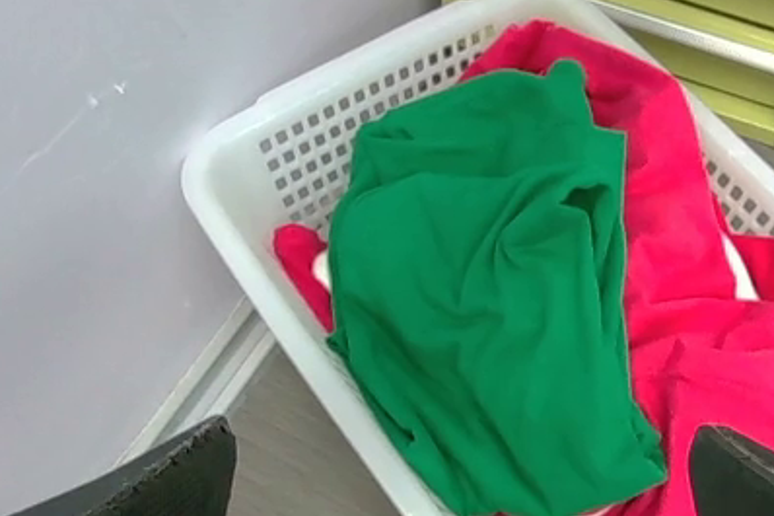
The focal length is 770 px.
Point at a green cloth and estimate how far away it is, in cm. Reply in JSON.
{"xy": [477, 244], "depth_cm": 36.5}
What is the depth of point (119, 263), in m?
0.389
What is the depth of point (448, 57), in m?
0.457
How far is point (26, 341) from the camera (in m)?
0.355
